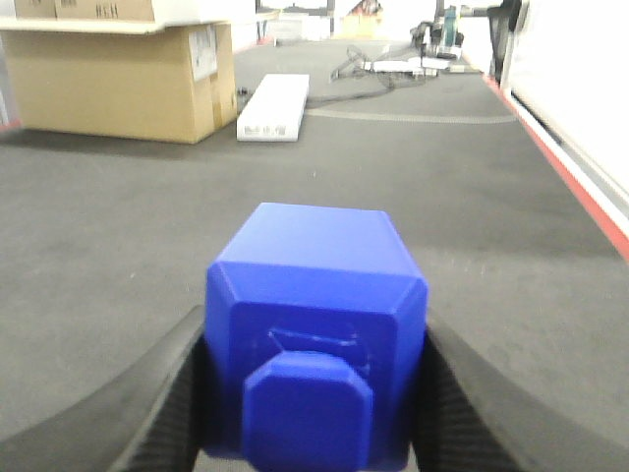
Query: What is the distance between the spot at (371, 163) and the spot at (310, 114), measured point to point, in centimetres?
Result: 43.5 centimetres
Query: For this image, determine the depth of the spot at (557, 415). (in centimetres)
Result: 8.3 centimetres
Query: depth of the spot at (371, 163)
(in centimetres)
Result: 98.8 centimetres
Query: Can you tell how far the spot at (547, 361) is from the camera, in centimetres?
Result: 46.4 centimetres
